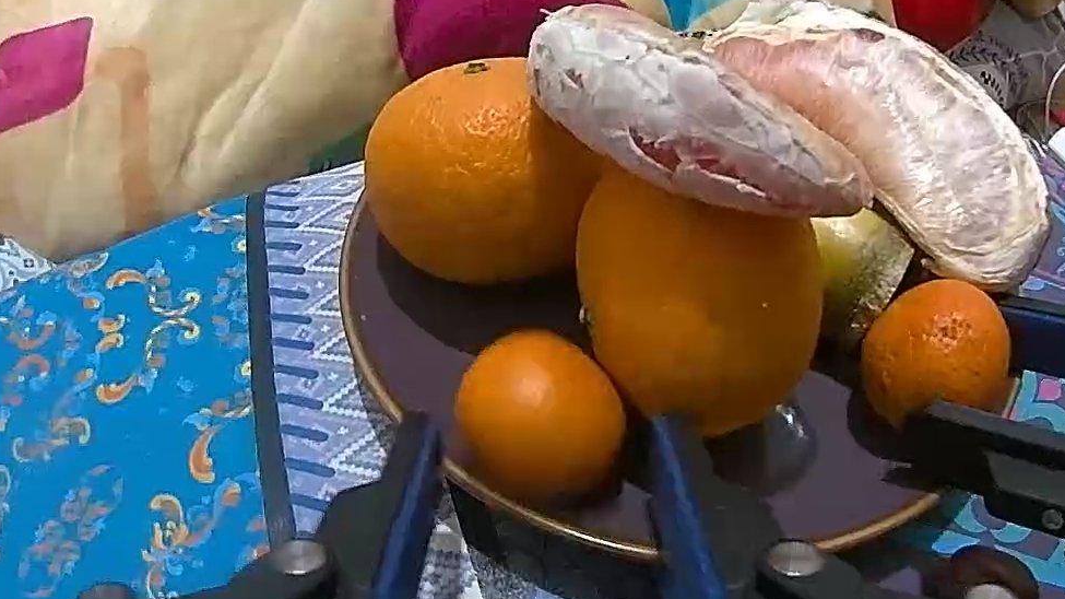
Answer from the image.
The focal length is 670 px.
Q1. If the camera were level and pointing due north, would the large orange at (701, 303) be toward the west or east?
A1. east

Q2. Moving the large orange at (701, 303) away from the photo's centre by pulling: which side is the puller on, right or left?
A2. right

